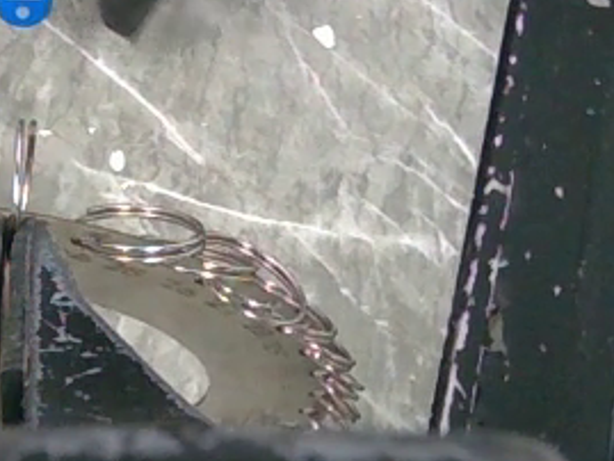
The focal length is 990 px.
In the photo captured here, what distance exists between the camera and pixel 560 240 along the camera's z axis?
415 millimetres

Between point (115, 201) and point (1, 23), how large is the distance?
8.5 cm

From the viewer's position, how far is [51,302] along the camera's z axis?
0.103 m

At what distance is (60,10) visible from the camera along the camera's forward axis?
1.234 ft

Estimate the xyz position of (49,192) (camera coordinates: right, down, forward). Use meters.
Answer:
(-0.092, -0.013, 0.349)

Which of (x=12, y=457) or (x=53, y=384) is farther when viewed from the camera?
(x=53, y=384)

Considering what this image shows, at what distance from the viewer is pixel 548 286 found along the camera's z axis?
40.6 cm

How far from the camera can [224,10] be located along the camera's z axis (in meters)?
0.402

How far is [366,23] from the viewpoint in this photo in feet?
1.388

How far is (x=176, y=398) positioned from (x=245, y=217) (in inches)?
11.55

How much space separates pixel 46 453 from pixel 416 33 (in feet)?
1.347

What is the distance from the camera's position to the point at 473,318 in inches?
15.38

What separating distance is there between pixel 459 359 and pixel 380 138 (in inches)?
3.48

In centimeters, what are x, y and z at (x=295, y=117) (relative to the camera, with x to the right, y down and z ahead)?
(-0.5, -4.4, 39.6)

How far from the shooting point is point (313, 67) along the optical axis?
40.7cm

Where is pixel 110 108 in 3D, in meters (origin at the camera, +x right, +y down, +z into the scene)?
(-0.074, -0.046, 0.369)

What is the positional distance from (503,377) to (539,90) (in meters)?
0.125

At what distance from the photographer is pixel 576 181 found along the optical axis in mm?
427

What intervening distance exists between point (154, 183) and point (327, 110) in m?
0.079
